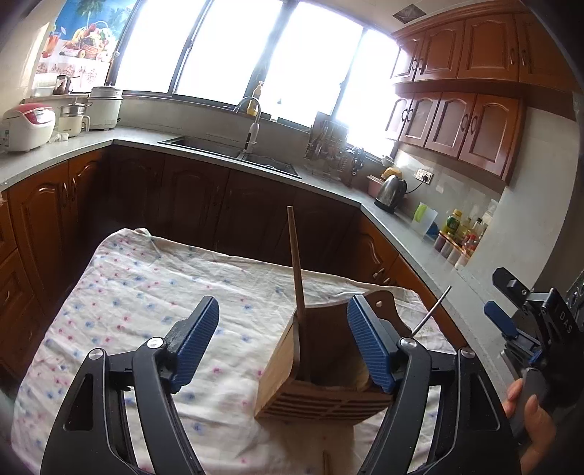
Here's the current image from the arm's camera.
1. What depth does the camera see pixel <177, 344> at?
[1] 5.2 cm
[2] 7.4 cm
[2] 7.4 cm
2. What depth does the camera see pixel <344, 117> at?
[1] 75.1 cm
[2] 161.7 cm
[2] 161.7 cm
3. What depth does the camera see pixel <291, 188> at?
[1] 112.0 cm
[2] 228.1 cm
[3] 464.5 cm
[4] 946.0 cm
[1] 112.0 cm
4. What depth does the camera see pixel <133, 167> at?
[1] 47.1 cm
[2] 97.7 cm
[2] 97.7 cm
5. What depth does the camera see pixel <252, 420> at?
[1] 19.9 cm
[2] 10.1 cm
[1] 19.9 cm
